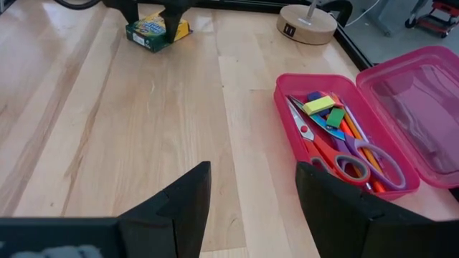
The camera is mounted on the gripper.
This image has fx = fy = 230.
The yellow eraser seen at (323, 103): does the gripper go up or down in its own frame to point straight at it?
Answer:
Down.
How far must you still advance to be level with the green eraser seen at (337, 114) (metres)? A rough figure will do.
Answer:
Roughly 0.25 m.
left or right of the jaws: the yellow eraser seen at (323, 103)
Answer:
Right.
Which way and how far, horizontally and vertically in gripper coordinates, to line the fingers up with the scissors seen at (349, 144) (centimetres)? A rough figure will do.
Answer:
16 cm to the right and 8 cm down.
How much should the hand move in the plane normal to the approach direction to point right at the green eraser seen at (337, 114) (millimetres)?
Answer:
157 mm to the right and 47 mm down.
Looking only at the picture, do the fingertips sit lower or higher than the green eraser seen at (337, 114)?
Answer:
Lower.
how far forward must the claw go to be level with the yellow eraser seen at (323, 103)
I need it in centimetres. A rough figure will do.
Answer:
Roughly 27 cm.
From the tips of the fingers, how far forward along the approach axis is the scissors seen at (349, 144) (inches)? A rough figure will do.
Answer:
Roughly 8 in.
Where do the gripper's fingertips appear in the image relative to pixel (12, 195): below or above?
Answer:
Above.
